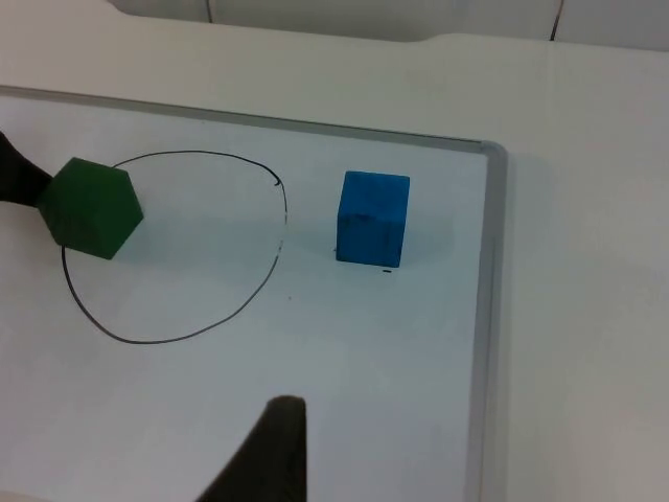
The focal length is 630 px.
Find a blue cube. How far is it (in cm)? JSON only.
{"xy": [372, 219], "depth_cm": 44.7}
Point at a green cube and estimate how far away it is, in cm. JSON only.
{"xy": [92, 207], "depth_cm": 45.8}
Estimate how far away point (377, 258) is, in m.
0.478
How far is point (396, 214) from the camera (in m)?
0.448
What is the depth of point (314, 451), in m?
0.388
